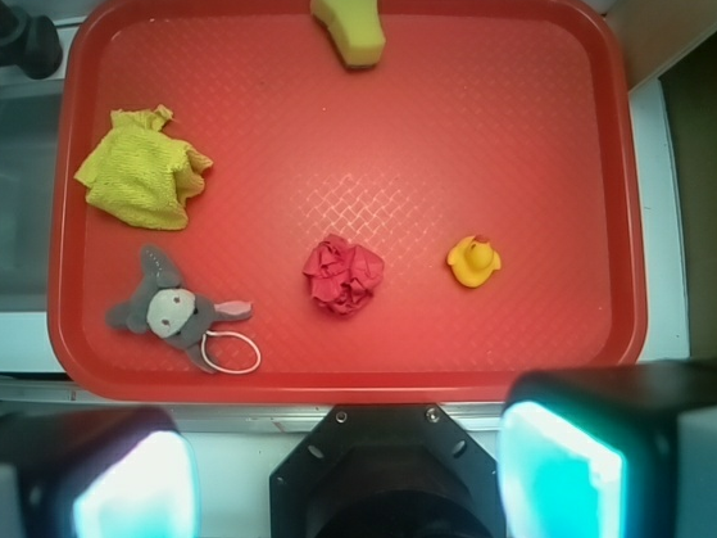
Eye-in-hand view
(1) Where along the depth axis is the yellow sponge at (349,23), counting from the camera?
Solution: The camera is 289 mm from the yellow sponge at (349,23).
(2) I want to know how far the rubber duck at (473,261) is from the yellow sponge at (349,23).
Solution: Roughly 183 mm in a straight line.
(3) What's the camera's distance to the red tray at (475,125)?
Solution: 310 mm from the camera.
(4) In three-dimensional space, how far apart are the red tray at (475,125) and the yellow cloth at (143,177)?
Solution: Approximately 229 mm.
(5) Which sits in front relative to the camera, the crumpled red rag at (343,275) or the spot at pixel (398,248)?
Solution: The crumpled red rag at (343,275) is nearer.
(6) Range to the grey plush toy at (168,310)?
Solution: 252 mm or so.
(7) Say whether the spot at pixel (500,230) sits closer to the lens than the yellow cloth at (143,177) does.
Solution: Nope.
